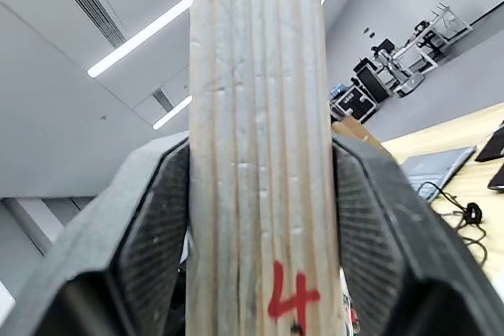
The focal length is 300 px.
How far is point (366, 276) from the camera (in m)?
0.06
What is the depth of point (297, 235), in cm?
7.7
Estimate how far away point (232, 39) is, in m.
0.09
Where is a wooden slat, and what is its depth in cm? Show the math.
Position in the image: (261, 189)
Edges: (191, 124), (328, 124)
Apparent span = 328 − 191 = 137 px
Physical span ≈ 3.7 cm
Depth = focal length × physical span / apparent span = 300 × 3.7 / 137 = 8.1 cm
